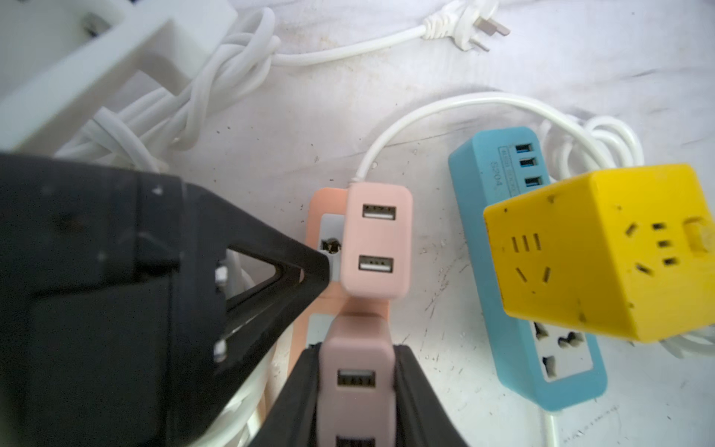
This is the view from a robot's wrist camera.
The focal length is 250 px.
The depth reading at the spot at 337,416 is 76 millimeters.
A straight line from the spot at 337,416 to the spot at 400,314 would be 98 millimeters long.
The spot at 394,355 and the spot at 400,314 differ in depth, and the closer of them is the spot at 394,355.
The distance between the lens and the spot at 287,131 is 180 millimeters.
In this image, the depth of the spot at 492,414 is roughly 164 millimeters.
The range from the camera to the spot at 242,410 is 127 millimeters.
